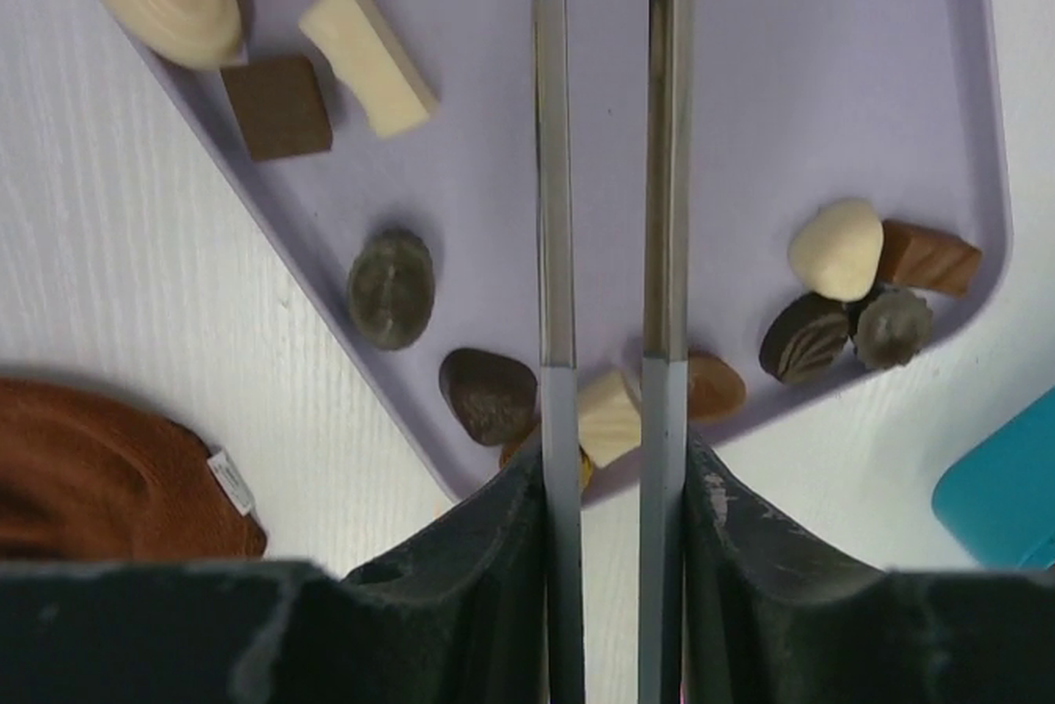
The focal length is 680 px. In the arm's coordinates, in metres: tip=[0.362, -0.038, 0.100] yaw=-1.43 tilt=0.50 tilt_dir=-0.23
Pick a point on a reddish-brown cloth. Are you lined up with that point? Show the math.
Reddish-brown cloth: at (80, 477)
Spot straight below the gripper: (567, 303)
Error right in the image ≈ -0.159 m
Error up in the image ≈ -0.046 m
Image right, in the arm's axes = (cos(yaw), sin(yaw)) = (cos(-1.43), sin(-1.43)) = (0.140, -0.990)
Image up, in the arm's axes = (-sin(yaw), cos(yaw)) = (0.990, 0.140)
Move = error right × image right + error up × image up = -0.159 × (0.140, -0.990) + (-0.046) × (0.990, 0.140) = (-0.068, 0.151) m
New position = tip + move = (0.362, -0.038) + (-0.068, 0.151) = (0.294, 0.113) m
Length of the move = √((-0.068)² + 0.151²) = 0.166 m
Lined up (within 0.02 m)? 0.166 ≥ 0.02, so no
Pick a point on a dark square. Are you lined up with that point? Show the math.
Dark square: at (275, 96)
Spot straight below the gripper: (567, 303)
Error right in the image ≈ -0.073 m
Error up in the image ≈ 0.068 m
Image right, in the arm's axes = (cos(yaw), sin(yaw)) = (cos(-1.43), sin(-1.43)) = (0.140, -0.990)
Image up, in the arm's axes = (-sin(yaw), cos(yaw)) = (0.990, 0.140)
Move = error right × image right + error up × image up = -0.073 × (0.140, -0.990) + 0.068 × (0.990, 0.140) = (0.057, 0.082) m
New position = tip + move = (0.362, -0.038) + (0.057, 0.082) = (0.419, 0.044) m
Length of the move = √(0.057² + 0.082²) = 0.100 m
Lined up (within 0.02 m)? 0.100 ≥ 0.02, so no
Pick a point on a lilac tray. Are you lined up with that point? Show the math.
Lilac tray: at (842, 69)
Spot straight below the gripper: (567, 303)
Error right in the image ≈ 0.088 m
Error up in the image ≈ 0.072 m
Image right, in the arm's axes = (cos(yaw), sin(yaw)) = (cos(-1.43), sin(-1.43)) = (0.140, -0.990)
Image up, in the arm's axes = (-sin(yaw), cos(yaw)) = (0.990, 0.140)
Move = error right × image right + error up × image up = 0.088 × (0.140, -0.990) + 0.072 × (0.990, 0.140) = (0.084, -0.077) m
New position = tip + move = (0.362, -0.038) + (0.084, -0.077) = (0.446, -0.115) m
Length of the move = √(0.084² + (-0.077)²) = 0.114 m
Lined up (within 0.02 m)? 0.114 ≥ 0.02, so no
